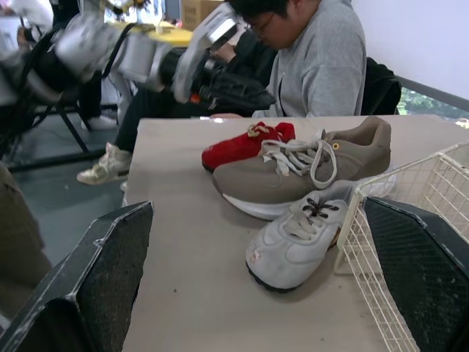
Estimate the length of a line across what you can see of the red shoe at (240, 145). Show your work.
True size: about 15.4 cm
Endpoints: (202, 163), (291, 123)
Size in pixels = sqrt((291 - 202)^2 + (163 - 123)^2) = 98 px
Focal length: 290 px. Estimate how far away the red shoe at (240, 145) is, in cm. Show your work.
Depth = focal length * true size / size in pixels = 290 * 15.4 / 98 = 45.6 cm
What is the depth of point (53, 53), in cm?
33.8
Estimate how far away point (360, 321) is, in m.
0.245
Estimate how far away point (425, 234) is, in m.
0.069
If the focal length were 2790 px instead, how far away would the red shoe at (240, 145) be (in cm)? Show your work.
Depth = focal length * true size / size in pixels = 2790 * 15.4 / 98 = 438.4 cm
